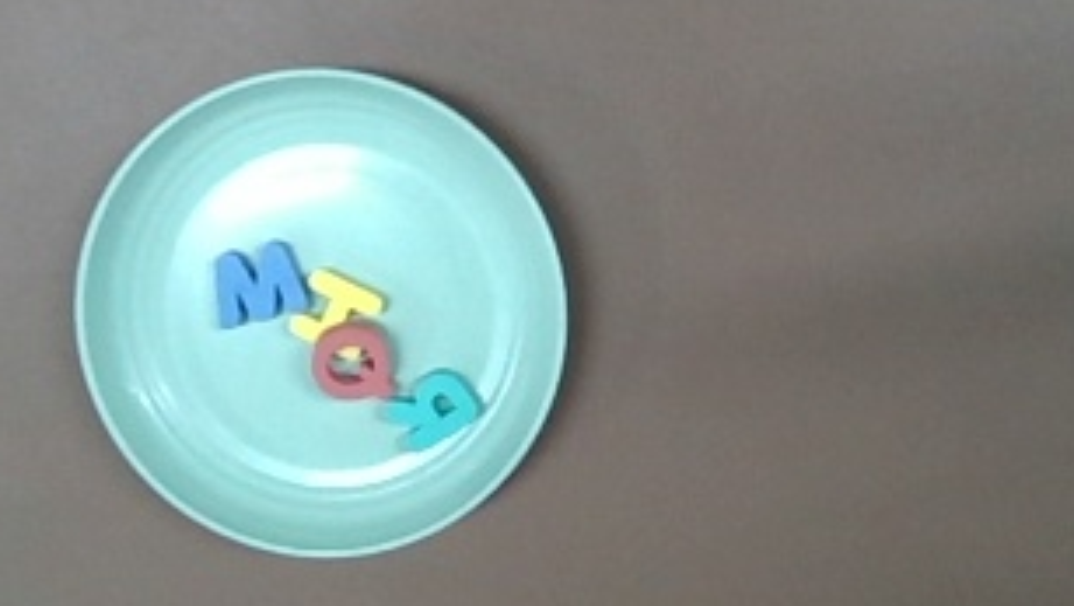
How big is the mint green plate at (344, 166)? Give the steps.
Actual size ≈ 19.8 cm
Opposite edges: (78, 313), (564, 313)
Size in the image = 564 - 78 = 486 px
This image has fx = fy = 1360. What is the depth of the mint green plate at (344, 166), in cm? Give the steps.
Distance = focal length × actual size / size in the image = 1360 × 19.8 / 486 = 55.4 cm
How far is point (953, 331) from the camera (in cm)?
55.6
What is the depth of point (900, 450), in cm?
56.2
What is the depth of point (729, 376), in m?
0.564
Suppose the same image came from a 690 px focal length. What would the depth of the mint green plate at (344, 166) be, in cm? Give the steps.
Distance = focal length × actual size / size in the image = 690 × 19.8 / 486 = 28.1 cm
